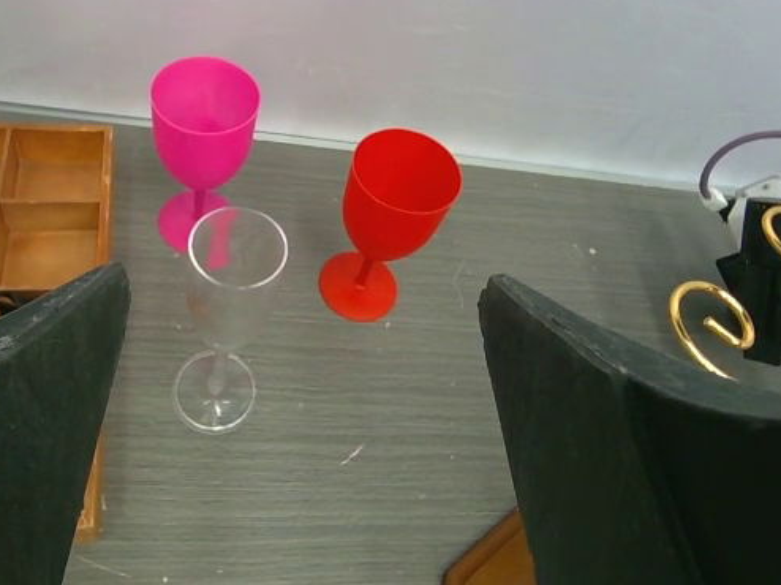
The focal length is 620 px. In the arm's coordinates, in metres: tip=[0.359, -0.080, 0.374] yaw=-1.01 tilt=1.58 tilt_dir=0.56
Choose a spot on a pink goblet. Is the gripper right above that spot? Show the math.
Pink goblet: at (204, 98)
Spot straight below the gripper: (207, 565)
Offset right in the image ≈ -0.046 m
Offset up in the image ≈ 0.318 m
Image right, in the arm's axes = (cos(yaw), sin(yaw)) = (cos(-1.01), sin(-1.01)) = (0.532, -0.847)
Image up, in the arm's axes = (-sin(yaw), cos(yaw)) = (0.847, 0.532)
Move = offset right · image right + offset up · image up = -0.046 · (0.532, -0.847) + 0.318 · (0.847, 0.532) = (0.245, 0.208) m
New position = tip + move = (0.359, -0.080) + (0.245, 0.208) = (0.604, 0.128) m
Distance to move = √(0.245² + 0.208²) = 0.321 m
Lined up (within 0.02 m)? 0.321 ≥ 0.02, so no
